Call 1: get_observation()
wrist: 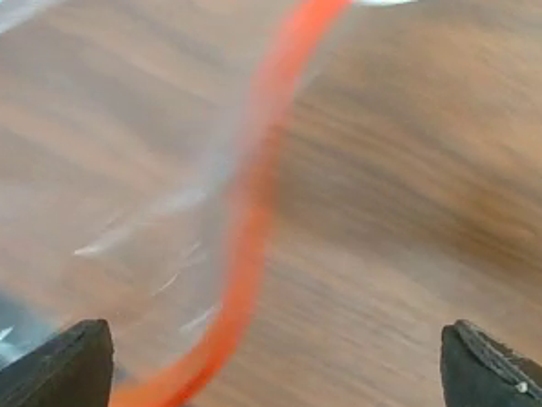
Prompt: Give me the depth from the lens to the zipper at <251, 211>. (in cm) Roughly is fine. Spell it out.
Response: thirty centimetres

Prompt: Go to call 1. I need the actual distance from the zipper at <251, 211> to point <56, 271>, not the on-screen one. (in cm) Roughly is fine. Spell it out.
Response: eleven centimetres

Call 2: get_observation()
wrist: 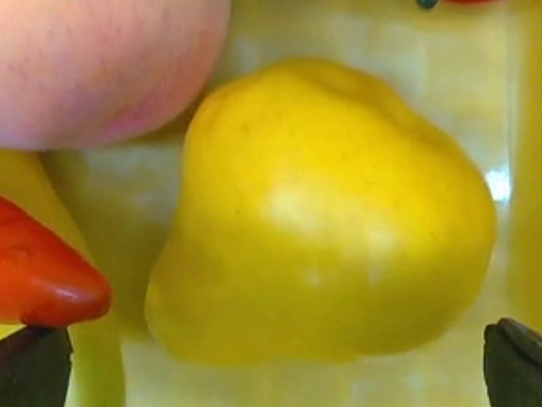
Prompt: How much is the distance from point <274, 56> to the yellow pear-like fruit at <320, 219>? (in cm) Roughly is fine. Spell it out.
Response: seven centimetres

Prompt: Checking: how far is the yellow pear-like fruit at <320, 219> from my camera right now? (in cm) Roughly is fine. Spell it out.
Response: fourteen centimetres

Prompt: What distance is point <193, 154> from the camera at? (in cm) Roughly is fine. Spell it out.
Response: sixteen centimetres

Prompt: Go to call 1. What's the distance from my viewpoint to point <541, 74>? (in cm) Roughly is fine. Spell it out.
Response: twenty-six centimetres

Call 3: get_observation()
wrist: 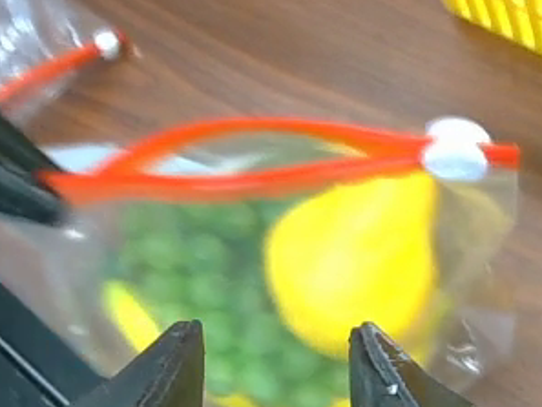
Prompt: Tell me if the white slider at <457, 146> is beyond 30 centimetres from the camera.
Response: no

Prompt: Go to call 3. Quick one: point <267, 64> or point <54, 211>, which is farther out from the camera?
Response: point <267, 64>

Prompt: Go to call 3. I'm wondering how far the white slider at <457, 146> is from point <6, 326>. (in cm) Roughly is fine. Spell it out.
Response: forty-one centimetres

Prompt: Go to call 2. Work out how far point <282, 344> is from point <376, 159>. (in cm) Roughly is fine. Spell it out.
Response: five centimetres

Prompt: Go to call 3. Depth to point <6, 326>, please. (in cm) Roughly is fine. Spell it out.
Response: fifty centimetres

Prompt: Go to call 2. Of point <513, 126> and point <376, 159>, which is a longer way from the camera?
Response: point <513, 126>

